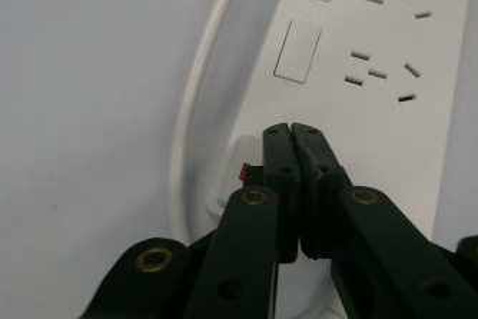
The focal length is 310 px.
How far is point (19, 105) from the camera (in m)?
0.15
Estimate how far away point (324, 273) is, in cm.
13.2
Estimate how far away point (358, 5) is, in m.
0.14
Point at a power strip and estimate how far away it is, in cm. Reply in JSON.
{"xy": [354, 75], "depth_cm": 13.0}
